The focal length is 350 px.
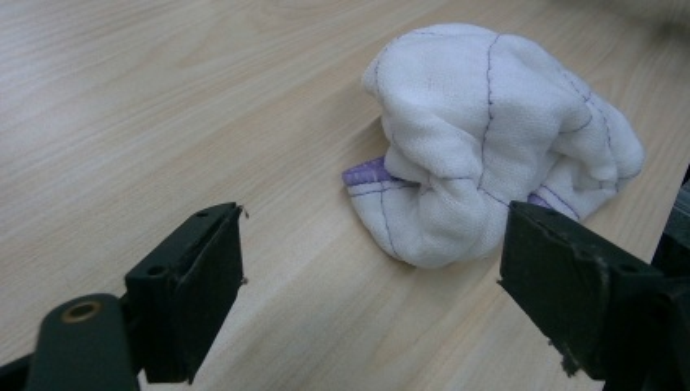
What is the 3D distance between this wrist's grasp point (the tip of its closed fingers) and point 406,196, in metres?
0.043

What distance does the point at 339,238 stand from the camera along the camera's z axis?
0.147 m

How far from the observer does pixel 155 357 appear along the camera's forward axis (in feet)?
0.212

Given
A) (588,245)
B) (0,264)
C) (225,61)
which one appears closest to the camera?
(588,245)

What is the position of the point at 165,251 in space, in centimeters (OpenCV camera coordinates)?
(-3.6, 1.1, 7.0)

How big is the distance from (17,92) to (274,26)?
13.8cm

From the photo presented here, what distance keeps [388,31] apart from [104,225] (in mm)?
202

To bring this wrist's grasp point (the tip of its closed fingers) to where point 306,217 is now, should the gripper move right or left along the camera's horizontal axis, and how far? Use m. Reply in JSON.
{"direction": "left", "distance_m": 0.026}

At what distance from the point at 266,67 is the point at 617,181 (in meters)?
0.193

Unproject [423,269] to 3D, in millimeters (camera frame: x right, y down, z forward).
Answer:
(32, 30, 145)

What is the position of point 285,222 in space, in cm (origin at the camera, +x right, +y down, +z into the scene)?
(-2.5, 1.1, 14.8)

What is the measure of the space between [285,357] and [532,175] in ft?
0.394

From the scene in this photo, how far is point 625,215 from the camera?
0.175 metres

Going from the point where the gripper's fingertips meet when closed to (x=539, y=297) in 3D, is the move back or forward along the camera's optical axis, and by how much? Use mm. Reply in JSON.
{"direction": "back", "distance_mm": 35}

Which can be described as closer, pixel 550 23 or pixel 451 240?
pixel 451 240

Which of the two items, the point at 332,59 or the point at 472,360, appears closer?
the point at 472,360

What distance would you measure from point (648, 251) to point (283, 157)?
177 mm

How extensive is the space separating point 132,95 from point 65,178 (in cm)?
5.4

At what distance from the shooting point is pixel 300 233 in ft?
0.478

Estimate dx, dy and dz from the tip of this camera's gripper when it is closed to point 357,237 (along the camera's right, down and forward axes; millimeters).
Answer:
(-5, 10, 35)

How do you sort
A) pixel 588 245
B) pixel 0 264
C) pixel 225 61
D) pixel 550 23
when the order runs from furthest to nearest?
pixel 550 23
pixel 225 61
pixel 0 264
pixel 588 245

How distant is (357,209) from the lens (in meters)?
0.156

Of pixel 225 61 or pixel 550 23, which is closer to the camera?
pixel 225 61

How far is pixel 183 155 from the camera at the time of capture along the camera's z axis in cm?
16.0

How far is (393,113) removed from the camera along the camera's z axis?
0.456ft

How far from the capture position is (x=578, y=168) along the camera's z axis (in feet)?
0.547

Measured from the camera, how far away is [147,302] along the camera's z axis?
0.205 feet
